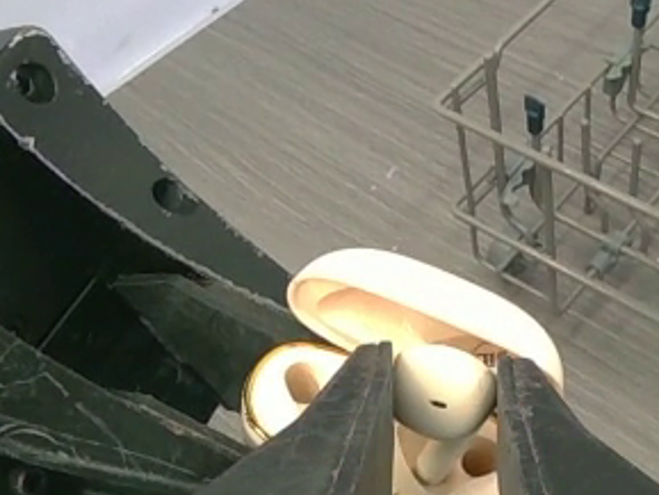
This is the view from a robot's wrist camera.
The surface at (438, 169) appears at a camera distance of 0.597 m.
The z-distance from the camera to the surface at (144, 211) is 0.180 m.
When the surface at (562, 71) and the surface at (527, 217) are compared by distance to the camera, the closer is the surface at (527, 217).
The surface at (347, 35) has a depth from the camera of 0.708 m.
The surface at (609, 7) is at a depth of 0.667 m.
